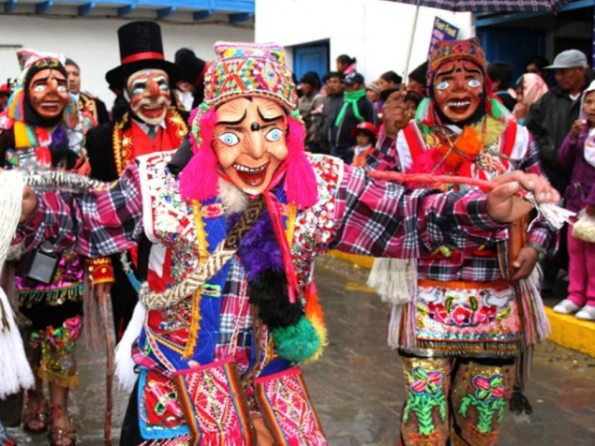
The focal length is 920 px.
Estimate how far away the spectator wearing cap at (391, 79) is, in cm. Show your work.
Endpoints: (377, 81), (402, 81)
Actual size ~ 29.5 cm
Size in the image = 402 - 377 = 25 px
Depth = focal length * actual size / size in the image = 920 * 29.5 / 25 = 1085.6 cm
